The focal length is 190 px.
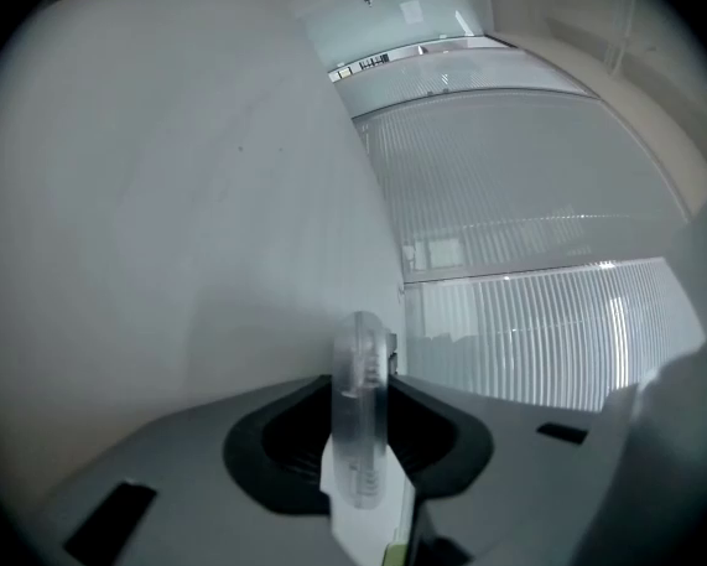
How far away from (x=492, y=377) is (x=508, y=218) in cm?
45.3

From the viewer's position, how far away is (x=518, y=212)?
17.29 inches

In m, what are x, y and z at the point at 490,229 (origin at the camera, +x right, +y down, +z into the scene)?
(0.403, -0.158, 0.466)

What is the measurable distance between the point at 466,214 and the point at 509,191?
7.20 inches

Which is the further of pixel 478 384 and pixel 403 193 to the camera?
pixel 403 193

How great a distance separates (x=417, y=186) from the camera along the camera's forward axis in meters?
0.598

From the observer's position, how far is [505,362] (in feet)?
1.214

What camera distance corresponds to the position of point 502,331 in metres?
0.394

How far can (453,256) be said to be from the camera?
493 mm

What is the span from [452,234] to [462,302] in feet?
0.672

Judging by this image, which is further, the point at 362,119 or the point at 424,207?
the point at 362,119

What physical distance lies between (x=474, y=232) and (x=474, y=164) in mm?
288

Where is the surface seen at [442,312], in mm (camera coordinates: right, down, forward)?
(239, 80, 469)

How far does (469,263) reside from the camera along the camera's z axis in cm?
47.0

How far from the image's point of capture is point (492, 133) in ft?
1.729

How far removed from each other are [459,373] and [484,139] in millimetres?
843

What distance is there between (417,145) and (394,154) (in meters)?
0.105

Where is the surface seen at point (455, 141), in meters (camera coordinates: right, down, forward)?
(0.400, -0.562, 0.584)

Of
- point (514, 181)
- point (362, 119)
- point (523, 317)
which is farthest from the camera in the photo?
point (362, 119)

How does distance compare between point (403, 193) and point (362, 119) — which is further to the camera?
point (362, 119)

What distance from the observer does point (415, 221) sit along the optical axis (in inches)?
22.36

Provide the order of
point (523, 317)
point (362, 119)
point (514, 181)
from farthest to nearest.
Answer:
point (362, 119) → point (514, 181) → point (523, 317)

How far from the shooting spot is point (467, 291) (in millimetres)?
456
